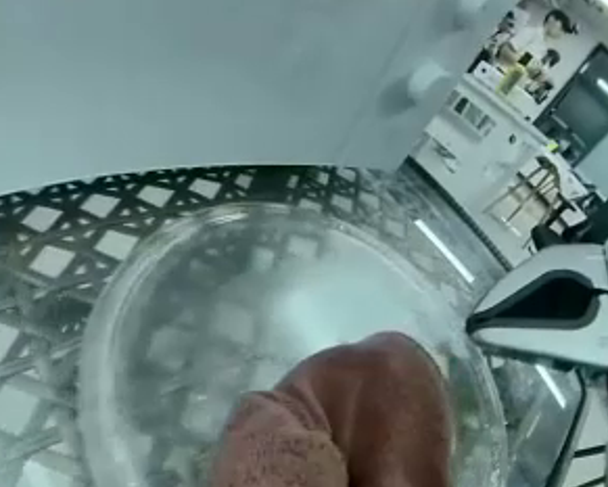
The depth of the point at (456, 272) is 32.1 centimeters.
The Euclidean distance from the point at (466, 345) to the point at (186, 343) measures 20.6 centimeters.
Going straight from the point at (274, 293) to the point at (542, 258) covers 19.5 centimeters.
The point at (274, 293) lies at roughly 20.0 centimeters from the camera.
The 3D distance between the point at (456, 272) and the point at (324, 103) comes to 20.9 centimeters.
